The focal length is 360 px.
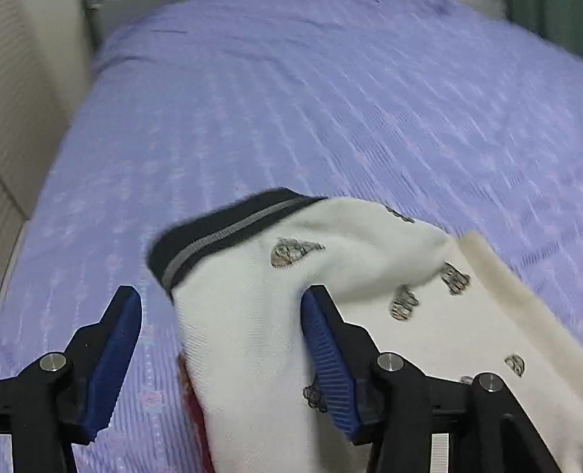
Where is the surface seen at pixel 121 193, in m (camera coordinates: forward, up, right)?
(0.565, 0.071, -0.289)

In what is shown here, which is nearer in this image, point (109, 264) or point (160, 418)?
point (160, 418)

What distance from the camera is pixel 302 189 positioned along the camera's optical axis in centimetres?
51.9

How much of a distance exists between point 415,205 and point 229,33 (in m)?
0.918

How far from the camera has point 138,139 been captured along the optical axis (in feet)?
2.225

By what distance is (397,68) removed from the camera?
757mm

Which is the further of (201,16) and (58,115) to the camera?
(58,115)

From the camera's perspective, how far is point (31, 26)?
127.7 cm

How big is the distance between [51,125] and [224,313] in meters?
1.954

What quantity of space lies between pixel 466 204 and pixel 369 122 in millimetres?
245

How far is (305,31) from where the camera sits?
997mm

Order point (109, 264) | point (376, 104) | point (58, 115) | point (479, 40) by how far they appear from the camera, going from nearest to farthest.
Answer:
1. point (109, 264)
2. point (376, 104)
3. point (479, 40)
4. point (58, 115)

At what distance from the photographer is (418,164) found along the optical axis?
530mm

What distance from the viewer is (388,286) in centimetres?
15.7

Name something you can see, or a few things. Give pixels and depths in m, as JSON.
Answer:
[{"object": "purple bedspread", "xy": [343, 109], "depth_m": 0.656}, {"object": "dark striped cuff", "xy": [233, 231], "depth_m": 0.147}]

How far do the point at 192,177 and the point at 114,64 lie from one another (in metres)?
0.860

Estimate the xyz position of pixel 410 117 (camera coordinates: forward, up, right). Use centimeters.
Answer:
(61.7, 21.0, 22.7)

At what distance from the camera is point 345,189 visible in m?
0.510
